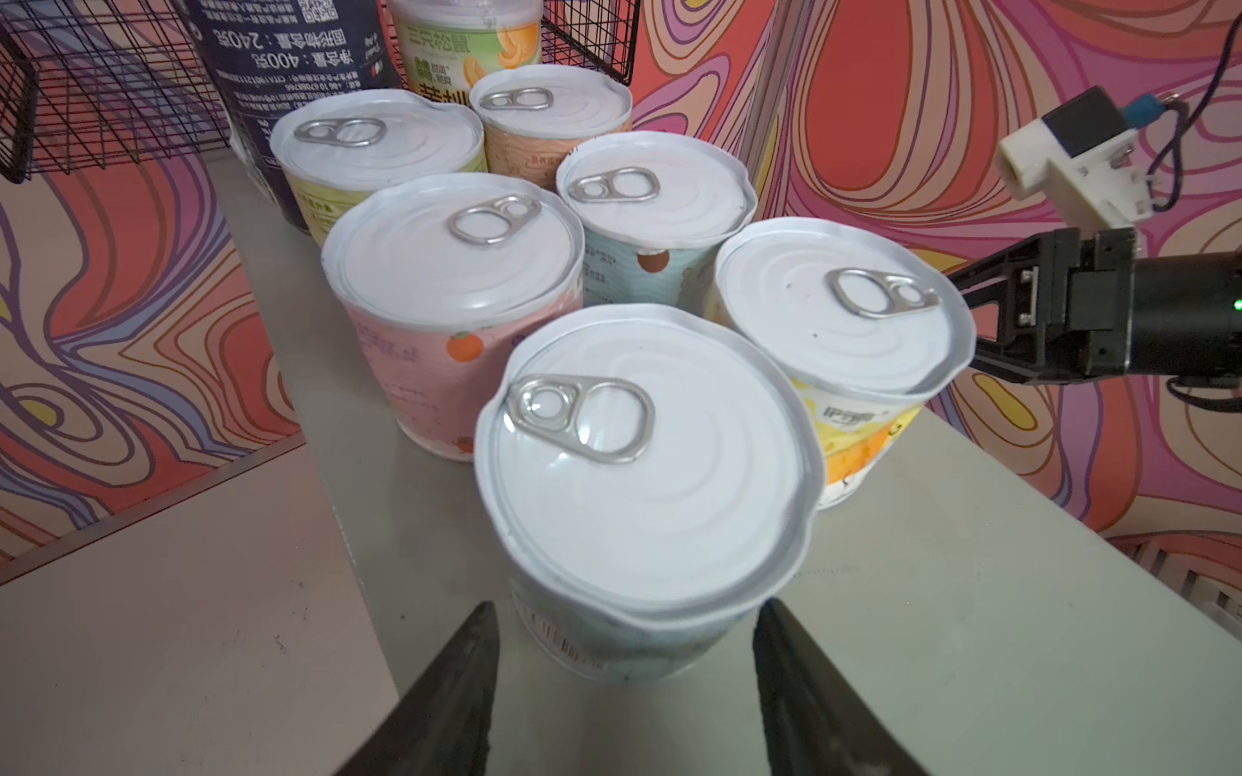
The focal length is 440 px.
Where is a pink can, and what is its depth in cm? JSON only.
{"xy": [455, 257], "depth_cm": 12.9}
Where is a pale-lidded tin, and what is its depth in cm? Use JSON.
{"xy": [649, 462], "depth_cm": 9.4}
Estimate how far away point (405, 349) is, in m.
0.117
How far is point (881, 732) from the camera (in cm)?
6.1
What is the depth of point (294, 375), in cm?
17.3
